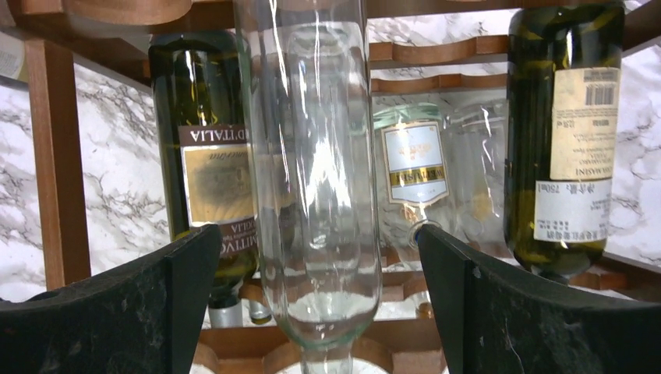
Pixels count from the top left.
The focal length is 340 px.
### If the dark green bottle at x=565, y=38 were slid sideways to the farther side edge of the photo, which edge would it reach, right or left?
left

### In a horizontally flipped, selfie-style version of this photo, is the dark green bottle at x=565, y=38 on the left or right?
left

